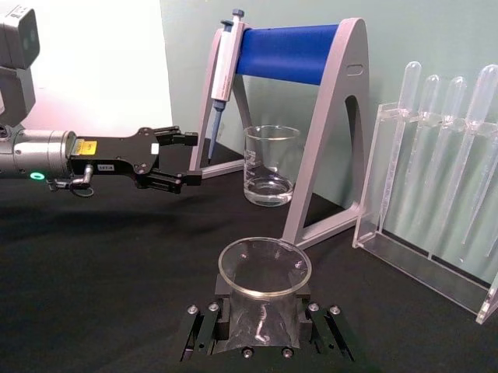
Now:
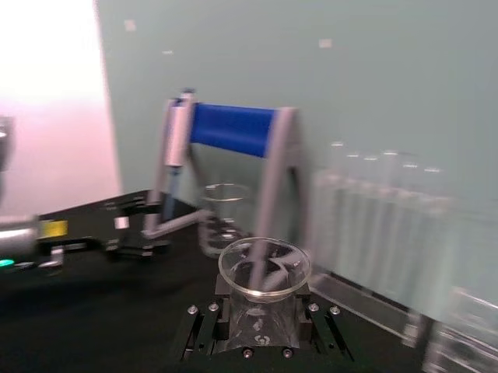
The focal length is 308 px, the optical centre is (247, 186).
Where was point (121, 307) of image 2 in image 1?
[155, 238]
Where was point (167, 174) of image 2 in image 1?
[213, 109]
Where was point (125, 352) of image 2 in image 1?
[151, 279]
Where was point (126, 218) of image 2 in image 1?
[158, 144]
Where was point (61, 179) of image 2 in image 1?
[119, 122]
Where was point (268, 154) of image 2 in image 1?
[322, 79]
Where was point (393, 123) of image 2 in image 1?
out of view
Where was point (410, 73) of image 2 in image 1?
out of view
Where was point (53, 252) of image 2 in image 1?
[85, 172]
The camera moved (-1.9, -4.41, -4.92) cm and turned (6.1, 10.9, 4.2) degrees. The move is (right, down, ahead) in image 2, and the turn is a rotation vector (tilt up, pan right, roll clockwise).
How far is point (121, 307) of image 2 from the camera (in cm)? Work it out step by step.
Match in image 1: (155, 238)
Lens distortion: small
With the camera's turn undone = (155, 238) rotated by (-6.1, -10.9, -4.2) degrees = (89, 288)
Parallax in x = 89 - 121 = -32 px
Pixels from centre = 89 - 247 = -158 px
Depth = (focal length * move right - pixels from centre * move ahead) / parallax = (308 * (-1.9) - (-158) * (-4.92)) / (-32) = (-585.2 - 777.36) / (-32) = -1362.56 / (-32) = 42.6 cm
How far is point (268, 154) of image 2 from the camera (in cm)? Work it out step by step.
Match in image 1: (322, 79)
Lens distortion: small
With the camera's turn undone = (322, 79) rotated by (-6.1, -10.9, -4.2) degrees = (254, 114)
Parallax in y = 114 - 154 = -40 px
Pixels from centre = 114 - 186 = -72 px
Depth = (focal length * move down - pixels from centre * move ahead) / parallax = (308 * (-4.41) - (-72) * (-4.92)) / (-40) = (-1358.28 - 354.24) / (-40) = -1712.52 / (-40) = 42.8 cm
